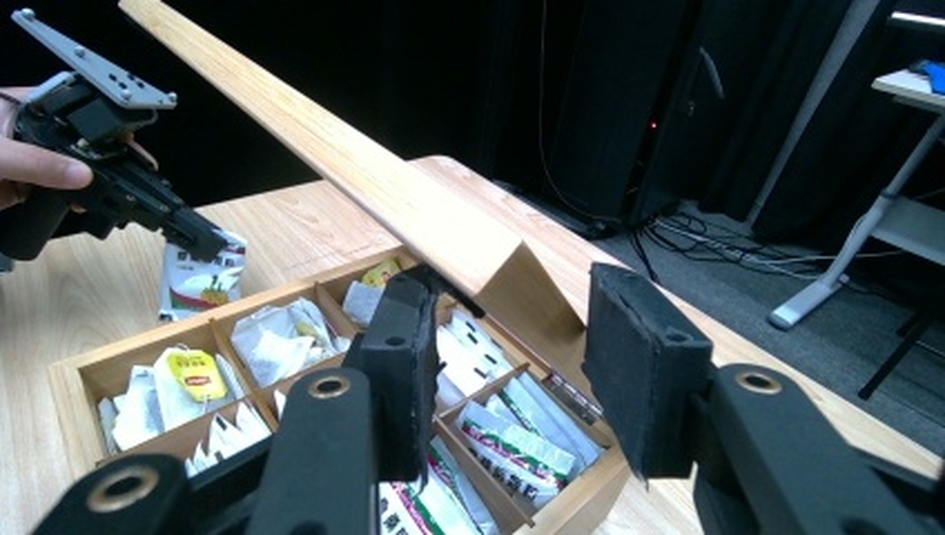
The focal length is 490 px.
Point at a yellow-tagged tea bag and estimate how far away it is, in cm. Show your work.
Pixel: (192, 364)
Edges: (182, 382), (216, 365)
Apparent size = sqrt((216 - 182)**2 + (382 - 365)**2) = 38 px
Real size ~ 2.1 cm
Depth = focal length * real size / apparent size = 490 * 2.1 / 38 = 27.1 cm
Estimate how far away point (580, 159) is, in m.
1.699
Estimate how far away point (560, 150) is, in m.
1.725
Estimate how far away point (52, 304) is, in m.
0.394
